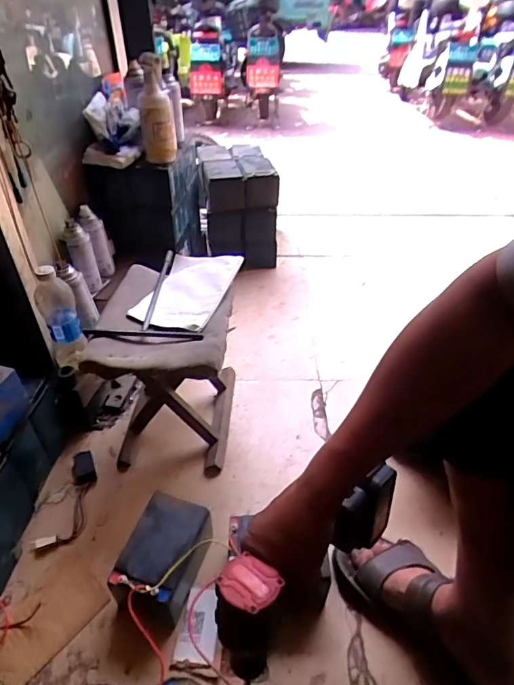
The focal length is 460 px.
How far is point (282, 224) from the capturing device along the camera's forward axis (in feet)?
5.706

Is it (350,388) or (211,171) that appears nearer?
(350,388)

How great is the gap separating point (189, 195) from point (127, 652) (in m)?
1.114

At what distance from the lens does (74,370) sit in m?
0.898

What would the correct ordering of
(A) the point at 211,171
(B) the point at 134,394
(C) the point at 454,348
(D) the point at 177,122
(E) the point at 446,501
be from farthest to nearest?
(A) the point at 211,171, (D) the point at 177,122, (B) the point at 134,394, (E) the point at 446,501, (C) the point at 454,348

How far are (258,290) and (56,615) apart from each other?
0.983m

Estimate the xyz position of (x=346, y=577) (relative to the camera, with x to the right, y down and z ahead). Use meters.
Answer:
(0.142, 0.372, 0.722)

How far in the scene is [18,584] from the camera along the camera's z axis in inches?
28.85

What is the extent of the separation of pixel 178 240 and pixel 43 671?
0.955 meters

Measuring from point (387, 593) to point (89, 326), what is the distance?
2.531 feet

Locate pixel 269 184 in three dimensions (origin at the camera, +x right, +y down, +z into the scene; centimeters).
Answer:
(3.9, -48.7, 140.8)

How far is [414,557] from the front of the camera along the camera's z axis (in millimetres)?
714

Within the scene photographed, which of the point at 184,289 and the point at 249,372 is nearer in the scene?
the point at 184,289

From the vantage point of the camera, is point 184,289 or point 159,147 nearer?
point 184,289

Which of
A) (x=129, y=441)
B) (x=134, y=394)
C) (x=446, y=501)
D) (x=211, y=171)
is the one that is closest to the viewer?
(x=446, y=501)

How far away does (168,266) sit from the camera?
0.961 meters

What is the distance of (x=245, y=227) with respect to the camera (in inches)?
58.78

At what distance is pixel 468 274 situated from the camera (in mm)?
393

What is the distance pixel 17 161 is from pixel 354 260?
3.528 feet

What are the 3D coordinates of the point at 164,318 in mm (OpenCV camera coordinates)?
(-166, -43, 816)

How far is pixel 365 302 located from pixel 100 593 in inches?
41.20

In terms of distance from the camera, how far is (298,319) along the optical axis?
4.296ft

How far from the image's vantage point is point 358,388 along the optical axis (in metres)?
1.077
